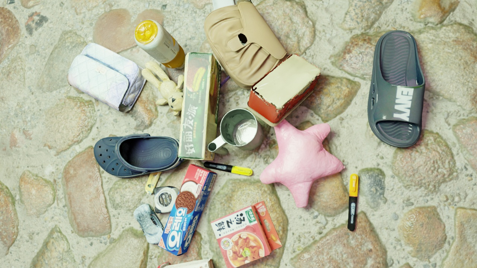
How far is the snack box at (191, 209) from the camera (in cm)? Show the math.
Edges: (204, 168), (170, 253)
Real size across the line of sight ≈ 21.5 cm
Size in the image = √((204 − 170)² + (253 − 168)²) = 92 px
Focal length ≈ 340 px
Depth = focal length × real size / size in the image = 340 × 21.5 / 92 = 79.5 cm
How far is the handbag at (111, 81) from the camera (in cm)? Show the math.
Edges: (73, 59), (140, 93)
Real size across the line of sight ≈ 19.9 cm
Size in the image = √((140 − 73)² + (93 − 59)²) = 75 px
Depth = focal length × real size / size in the image = 340 × 19.9 / 75 = 90.2 cm
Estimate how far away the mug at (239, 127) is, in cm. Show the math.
Edges: (209, 143), (261, 143)
Real size across the line of sight ≈ 12.0 cm
Size in the image = 261 − 209 = 52 px
Depth = focal length × real size / size in the image = 340 × 12.0 / 52 = 78.5 cm
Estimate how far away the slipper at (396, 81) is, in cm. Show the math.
Edges: (402, 31), (392, 146)
Real size across the line of sight ≈ 24.6 cm
Size in the image = √((402 − 392)² + (146 − 31)²) = 115 px
Depth = focal length × real size / size in the image = 340 × 24.6 / 115 = 72.7 cm
